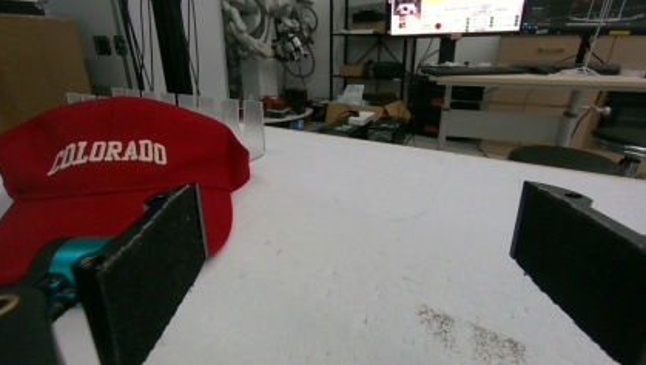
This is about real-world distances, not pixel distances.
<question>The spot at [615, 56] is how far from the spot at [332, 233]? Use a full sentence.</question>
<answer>Taking depth into account, the spot at [332, 233] and the spot at [615, 56] are 240.2cm apart.</answer>
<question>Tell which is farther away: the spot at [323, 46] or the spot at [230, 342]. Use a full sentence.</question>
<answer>Of the spot at [323, 46] and the spot at [230, 342], the camera is farther from the spot at [323, 46].</answer>
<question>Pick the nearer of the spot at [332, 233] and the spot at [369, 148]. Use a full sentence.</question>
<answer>In the comparison between the spot at [332, 233] and the spot at [369, 148], the closer to the camera is the spot at [332, 233].</answer>
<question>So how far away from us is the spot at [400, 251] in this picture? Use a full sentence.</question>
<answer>From where the picture was taken, the spot at [400, 251] is about 23.0cm away.</answer>
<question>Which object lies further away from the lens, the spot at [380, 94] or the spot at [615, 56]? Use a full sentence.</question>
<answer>Looking at the spot at [380, 94] and the spot at [615, 56], the one further back is the spot at [380, 94].</answer>
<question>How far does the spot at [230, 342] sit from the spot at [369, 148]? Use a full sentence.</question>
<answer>From the spot at [369, 148] to the spot at [230, 342] it is 33.0cm.</answer>
